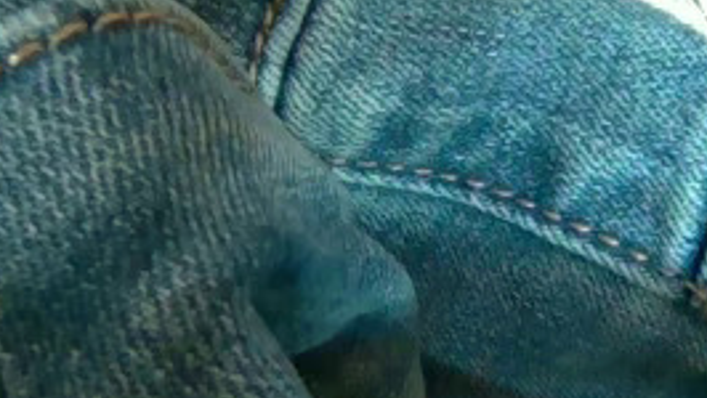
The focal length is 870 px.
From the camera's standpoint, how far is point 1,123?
0.063 m

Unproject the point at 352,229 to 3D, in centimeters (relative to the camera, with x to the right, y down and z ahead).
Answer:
(0.0, 0.3, 8.2)

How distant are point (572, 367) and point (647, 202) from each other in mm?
20

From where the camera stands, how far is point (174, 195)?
2.64 inches

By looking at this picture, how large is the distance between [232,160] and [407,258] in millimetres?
27

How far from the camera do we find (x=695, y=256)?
0.283 ft

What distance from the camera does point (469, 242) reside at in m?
0.090

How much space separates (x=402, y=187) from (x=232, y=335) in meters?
0.028

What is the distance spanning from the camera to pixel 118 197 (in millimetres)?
65

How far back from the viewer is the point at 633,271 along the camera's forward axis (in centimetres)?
8.8

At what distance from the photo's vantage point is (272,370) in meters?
0.068

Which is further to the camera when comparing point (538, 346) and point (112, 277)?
point (538, 346)

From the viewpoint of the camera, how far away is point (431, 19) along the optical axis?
8.6 centimetres

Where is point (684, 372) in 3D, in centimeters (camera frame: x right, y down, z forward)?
(3.7, 1.9, 9.2)

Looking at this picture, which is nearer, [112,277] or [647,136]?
[112,277]

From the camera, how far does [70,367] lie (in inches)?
2.51

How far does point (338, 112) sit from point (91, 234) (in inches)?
1.19

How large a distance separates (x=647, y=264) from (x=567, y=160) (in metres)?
0.014

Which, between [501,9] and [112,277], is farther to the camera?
[501,9]

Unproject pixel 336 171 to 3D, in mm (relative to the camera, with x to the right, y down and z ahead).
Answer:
(-2, -3, 88)
